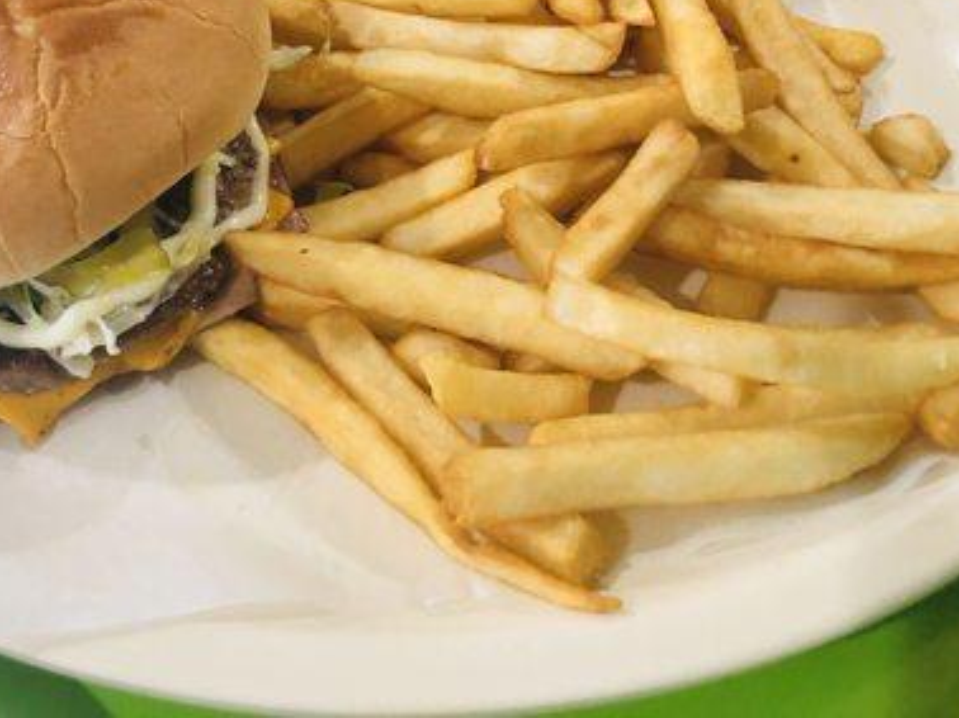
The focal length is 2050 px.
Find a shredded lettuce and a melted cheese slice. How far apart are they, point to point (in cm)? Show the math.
Shredded lettuce: pixel (115, 298), depth ~ 39.5 cm
Melted cheese slice: pixel (128, 361), depth ~ 40.8 cm
Difference across the image ~ 1.3 cm
Depth difference = 40.8 - 39.5 = 1.3 cm
Distance = sqrt(difference across the image**2 + depth difference**2) = sqrt(1.3**2 + 1.3**2) = 1.8 cm
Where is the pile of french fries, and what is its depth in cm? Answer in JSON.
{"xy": [584, 176], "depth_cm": 42.0}
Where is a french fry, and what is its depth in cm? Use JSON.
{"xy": [668, 470], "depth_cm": 36.4}
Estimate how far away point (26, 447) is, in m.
0.41
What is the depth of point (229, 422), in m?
0.41
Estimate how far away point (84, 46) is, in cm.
38.8
